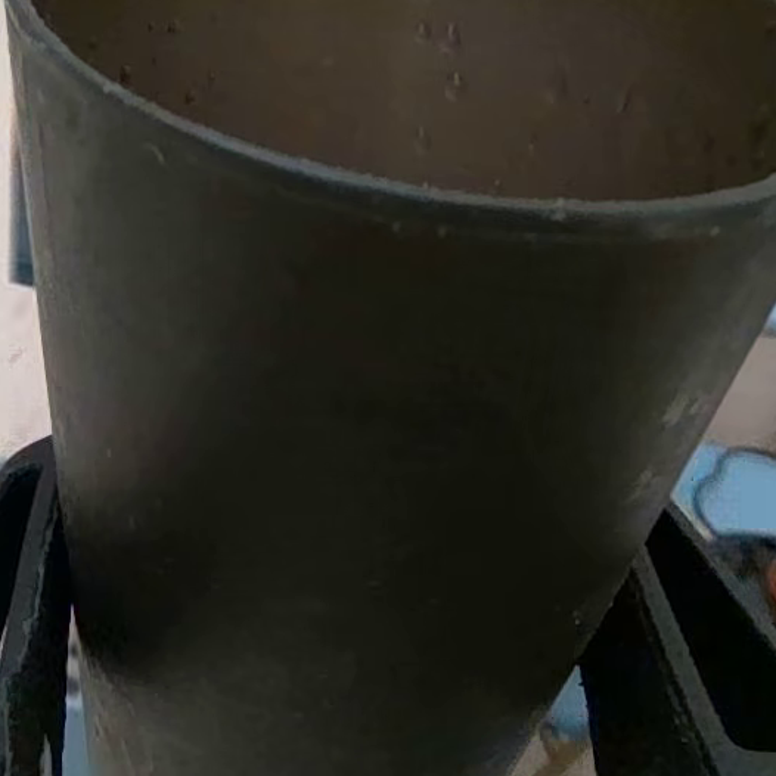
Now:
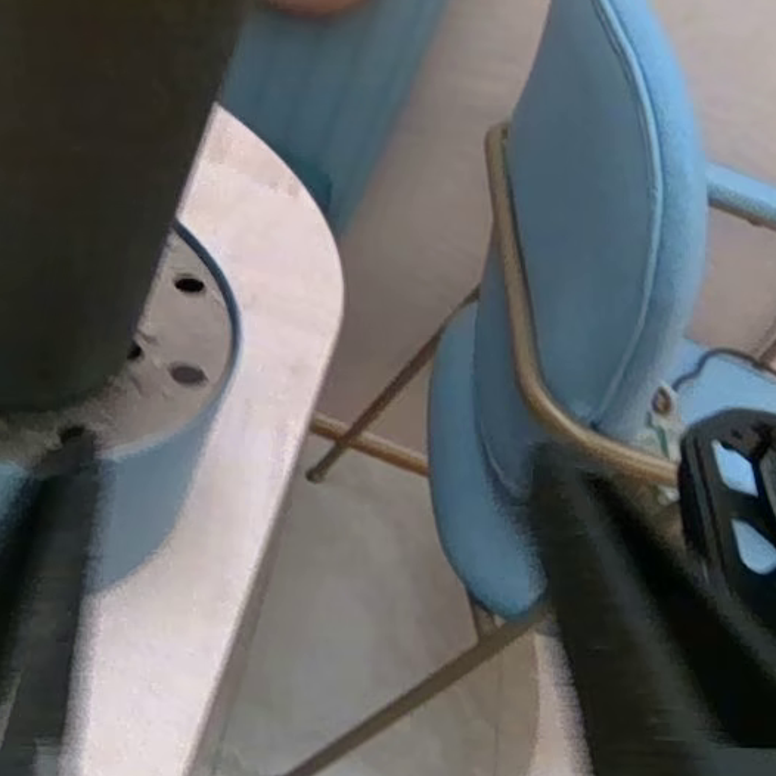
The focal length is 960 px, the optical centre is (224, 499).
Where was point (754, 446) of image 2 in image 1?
[739, 567]
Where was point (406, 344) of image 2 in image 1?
hidden
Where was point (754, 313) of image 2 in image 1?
[767, 405]
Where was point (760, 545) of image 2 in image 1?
hidden
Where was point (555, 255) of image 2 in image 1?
hidden
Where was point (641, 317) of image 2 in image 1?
hidden
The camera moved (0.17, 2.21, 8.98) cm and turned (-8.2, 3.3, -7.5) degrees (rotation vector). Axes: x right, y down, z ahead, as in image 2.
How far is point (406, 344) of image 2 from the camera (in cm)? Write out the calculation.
Match in image 1: hidden, so can't triangulate
Estimated depth ≈ 133.1 cm
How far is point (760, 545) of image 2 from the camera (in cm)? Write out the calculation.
Match in image 1: hidden, so can't triangulate
Estimated depth ≈ 41.1 cm
